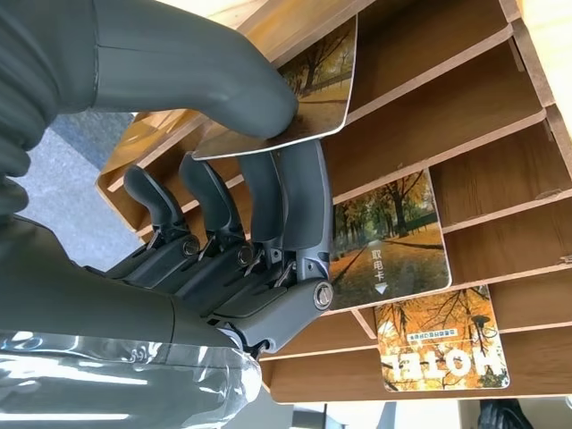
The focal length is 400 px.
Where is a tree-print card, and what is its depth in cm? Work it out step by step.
Position in the image: (440, 346)
Endpoints: (381, 357), (498, 335)
Apparent size = √((498 - 381)² + (357 - 335)²) = 119 px
Real size ≈ 4.9 cm
Depth = focal length × real size / apparent size = 400 × 4.9 / 119 = 16.5 cm
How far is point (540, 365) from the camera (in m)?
0.150
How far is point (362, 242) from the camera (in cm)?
15.0
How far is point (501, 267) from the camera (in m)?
0.134
